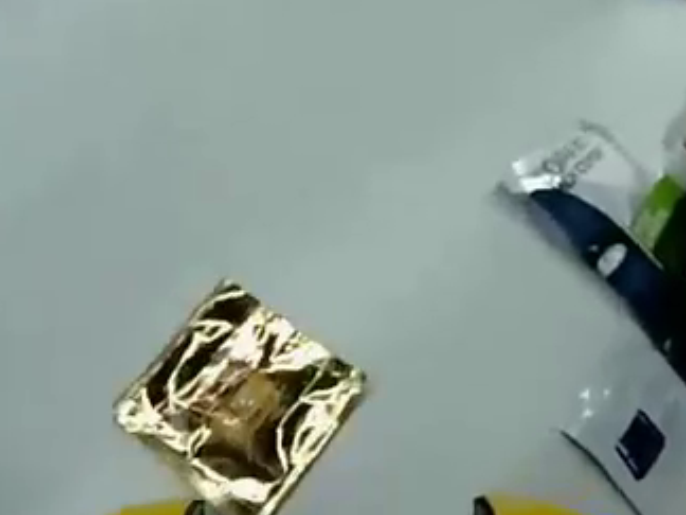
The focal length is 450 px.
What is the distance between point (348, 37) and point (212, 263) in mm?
180

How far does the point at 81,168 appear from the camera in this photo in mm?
185

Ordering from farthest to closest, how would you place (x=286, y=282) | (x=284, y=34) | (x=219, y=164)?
1. (x=284, y=34)
2. (x=219, y=164)
3. (x=286, y=282)

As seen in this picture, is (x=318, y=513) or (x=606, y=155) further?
(x=606, y=155)

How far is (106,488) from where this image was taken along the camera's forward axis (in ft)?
0.38

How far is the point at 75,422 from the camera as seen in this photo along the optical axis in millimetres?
125

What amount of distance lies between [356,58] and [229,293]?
16.5 centimetres

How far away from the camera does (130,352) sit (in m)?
0.14

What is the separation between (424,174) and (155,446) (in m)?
0.15

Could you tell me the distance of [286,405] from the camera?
137 mm

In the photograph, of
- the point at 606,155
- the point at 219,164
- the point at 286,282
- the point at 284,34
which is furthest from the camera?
the point at 284,34

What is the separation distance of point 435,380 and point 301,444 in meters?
0.05

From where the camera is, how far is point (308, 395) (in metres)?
0.14

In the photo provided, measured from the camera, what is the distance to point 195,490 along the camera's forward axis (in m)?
0.12

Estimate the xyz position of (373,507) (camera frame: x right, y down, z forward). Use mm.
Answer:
(10, 76, 122)

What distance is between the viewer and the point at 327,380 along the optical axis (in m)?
0.14

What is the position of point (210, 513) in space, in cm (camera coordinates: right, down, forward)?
(-4.0, 7.7, 11.6)

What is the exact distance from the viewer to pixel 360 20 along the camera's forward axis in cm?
27.6

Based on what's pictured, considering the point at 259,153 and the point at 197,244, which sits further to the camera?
the point at 259,153

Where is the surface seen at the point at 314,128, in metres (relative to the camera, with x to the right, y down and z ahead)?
(-0.013, -0.062, 0.208)

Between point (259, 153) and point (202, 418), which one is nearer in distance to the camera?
point (202, 418)

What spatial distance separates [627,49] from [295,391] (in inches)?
16.94

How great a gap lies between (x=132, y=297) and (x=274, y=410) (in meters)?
0.07
